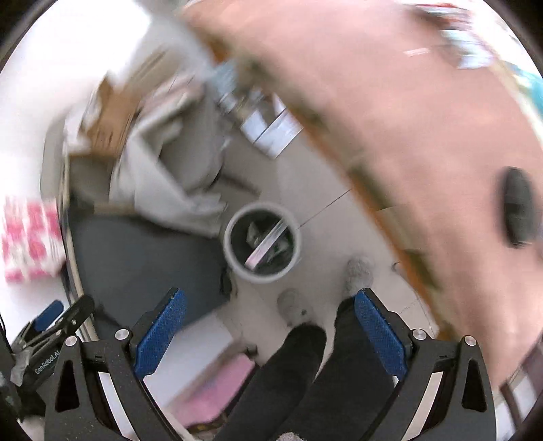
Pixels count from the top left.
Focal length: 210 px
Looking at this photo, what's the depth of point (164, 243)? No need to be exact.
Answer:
Its depth is about 67 cm.
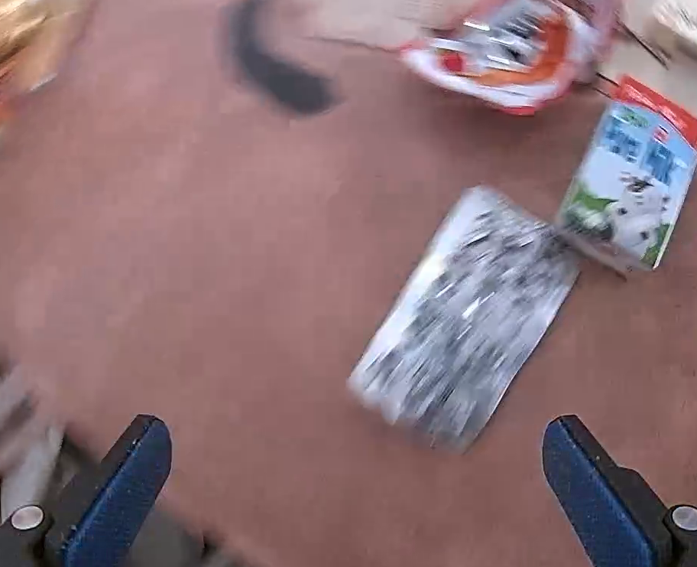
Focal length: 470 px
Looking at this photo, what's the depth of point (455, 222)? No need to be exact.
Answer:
Its depth is about 23 cm.
